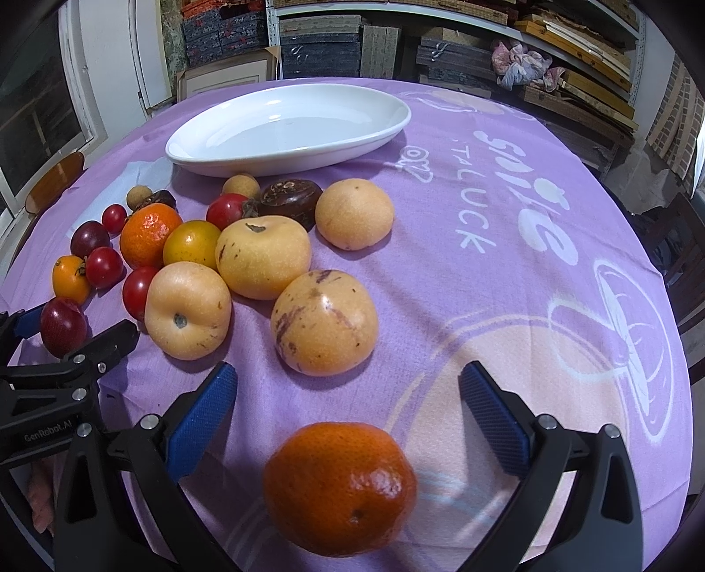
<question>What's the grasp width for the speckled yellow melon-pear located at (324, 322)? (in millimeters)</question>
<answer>Probably around 41 millimeters.</answer>
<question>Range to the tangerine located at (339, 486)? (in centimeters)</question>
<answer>Roughly 5.6 centimeters.</answer>
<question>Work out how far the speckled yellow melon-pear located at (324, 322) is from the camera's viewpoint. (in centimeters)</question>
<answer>Roughly 9.4 centimeters from the viewpoint.</answer>
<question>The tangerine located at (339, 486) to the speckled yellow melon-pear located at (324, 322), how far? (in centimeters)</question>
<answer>Close to 5.5 centimeters.</answer>
